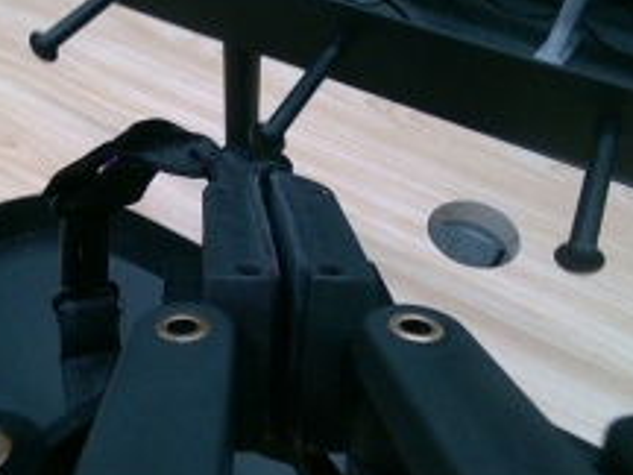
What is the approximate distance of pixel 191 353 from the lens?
67mm

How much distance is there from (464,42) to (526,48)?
1.633 meters

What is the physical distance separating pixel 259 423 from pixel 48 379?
0.241 metres

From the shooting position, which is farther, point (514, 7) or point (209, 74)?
point (514, 7)

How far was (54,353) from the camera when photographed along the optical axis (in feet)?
0.977

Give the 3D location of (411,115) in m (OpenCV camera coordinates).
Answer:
(0.062, -0.082, 0.438)

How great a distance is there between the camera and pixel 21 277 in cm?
32.3

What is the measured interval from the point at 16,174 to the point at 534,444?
0.381 meters

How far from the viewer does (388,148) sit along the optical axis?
416mm

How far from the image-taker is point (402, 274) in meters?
0.352

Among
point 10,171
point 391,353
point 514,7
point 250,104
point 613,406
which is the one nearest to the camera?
point 391,353

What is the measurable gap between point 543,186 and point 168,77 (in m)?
0.258

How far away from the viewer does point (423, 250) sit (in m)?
0.364

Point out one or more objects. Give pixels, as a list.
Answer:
- black strap (95,236)

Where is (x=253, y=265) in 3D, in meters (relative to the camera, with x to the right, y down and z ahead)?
(-0.008, 0.004, 0.081)

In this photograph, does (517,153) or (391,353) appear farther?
(517,153)

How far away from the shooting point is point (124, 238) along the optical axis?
0.338 m

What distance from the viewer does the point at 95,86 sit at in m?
0.435
